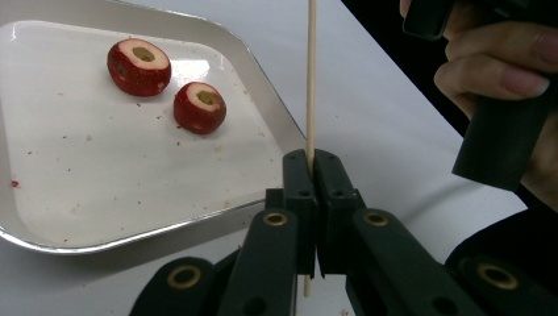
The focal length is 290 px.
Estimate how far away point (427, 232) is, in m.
0.227
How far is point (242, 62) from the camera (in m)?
0.217
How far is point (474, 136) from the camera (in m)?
0.121
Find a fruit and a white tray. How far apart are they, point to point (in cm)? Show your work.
Fruit: pixel (138, 62), depth ≈ 14.7 cm
White tray: pixel (121, 178), depth ≈ 12.8 cm
Offset in the image plane ≈ 5.9 cm
Depth offset = 14.7 - 12.8 = 1.9 cm
Distance = sqrt(offset in the image plane^2 + depth offset^2) = sqrt(5.9^2 + 1.9^2) = 6.2 cm
